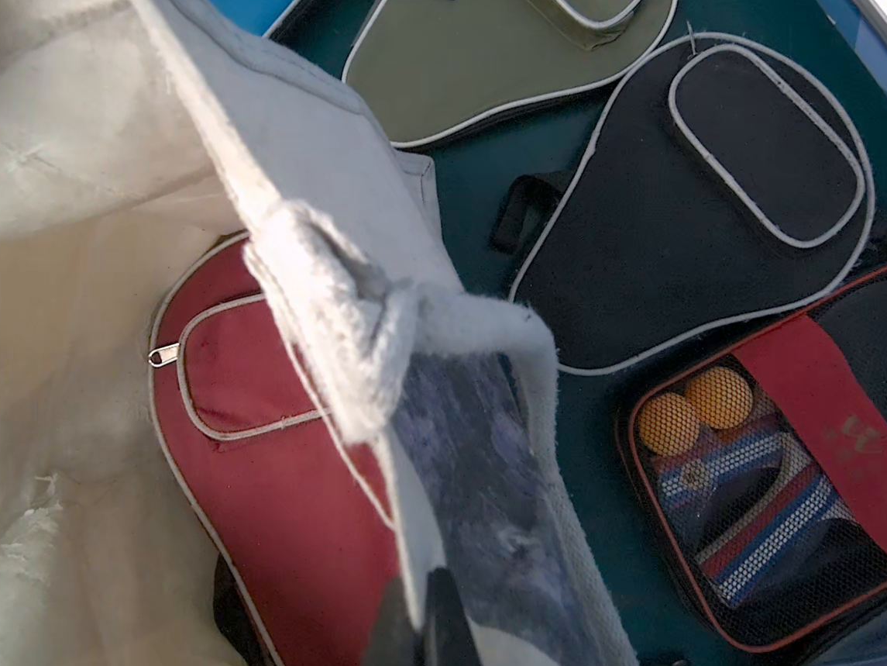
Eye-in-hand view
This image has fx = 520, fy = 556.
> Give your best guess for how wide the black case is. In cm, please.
24.5
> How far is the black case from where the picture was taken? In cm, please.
35.9
